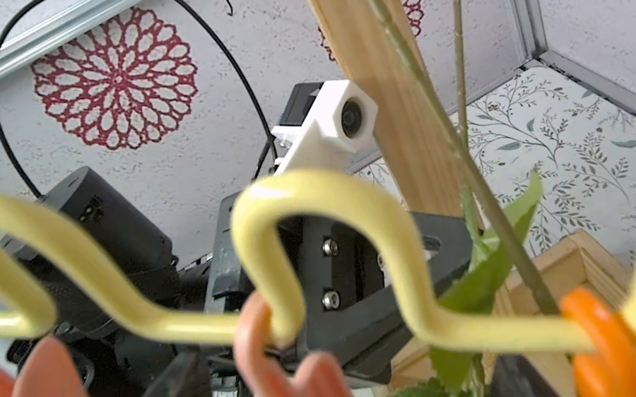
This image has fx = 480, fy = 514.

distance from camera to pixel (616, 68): 61 centimetres
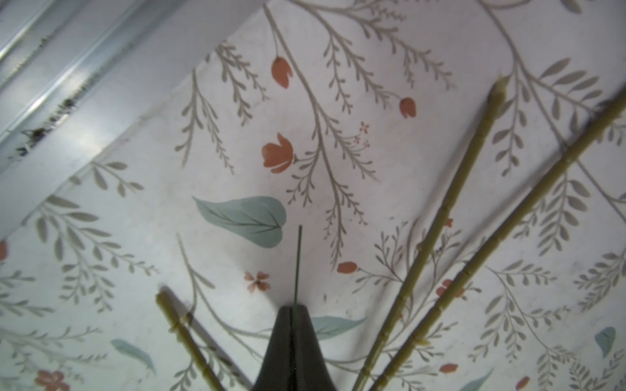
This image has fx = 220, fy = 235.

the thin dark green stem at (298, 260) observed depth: 9 centimetres
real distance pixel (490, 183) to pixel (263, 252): 9 centimetres
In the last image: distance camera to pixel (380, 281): 9 centimetres
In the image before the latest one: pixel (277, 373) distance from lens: 10 centimetres
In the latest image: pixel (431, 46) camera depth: 7 centimetres
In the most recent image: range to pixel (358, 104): 7 centimetres
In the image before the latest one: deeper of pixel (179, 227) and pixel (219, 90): pixel (179, 227)
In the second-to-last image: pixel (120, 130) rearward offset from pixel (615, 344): 63 centimetres
